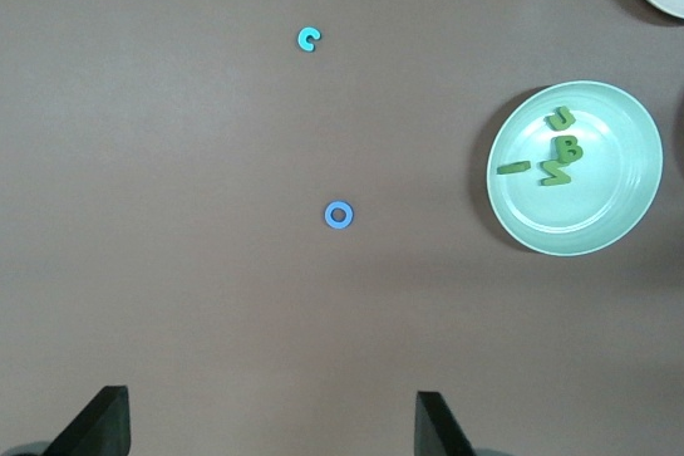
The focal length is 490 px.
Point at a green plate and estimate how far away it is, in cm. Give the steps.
Pixel: (560, 217)
Endpoints: (510, 233), (639, 103)
Span in pixels = sqrt((639 - 510)^2 + (233 - 103)^2) = 183 px
Physical span: about 19.8 cm
Depth = focal length * physical span / span in pixels = 490 * 19.8 / 183 = 53.0 cm
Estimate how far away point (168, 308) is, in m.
0.615
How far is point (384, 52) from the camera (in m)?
0.552
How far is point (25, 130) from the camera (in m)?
0.575
